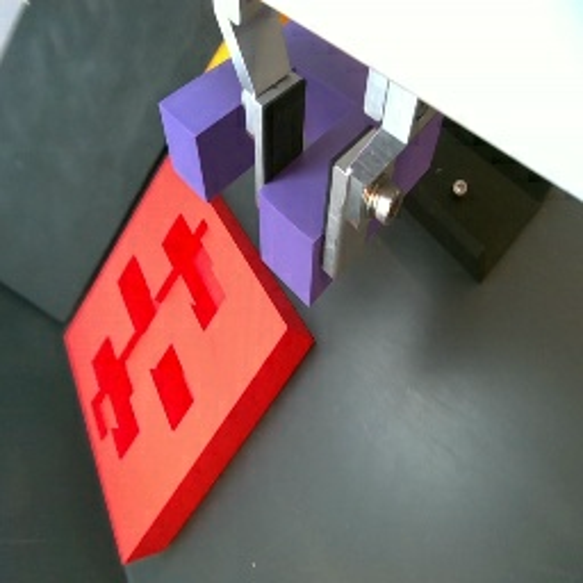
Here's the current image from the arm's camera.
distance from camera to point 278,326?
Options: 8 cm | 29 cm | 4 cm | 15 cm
29 cm
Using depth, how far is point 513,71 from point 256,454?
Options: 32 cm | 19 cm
32 cm
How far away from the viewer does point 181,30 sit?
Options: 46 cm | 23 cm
46 cm
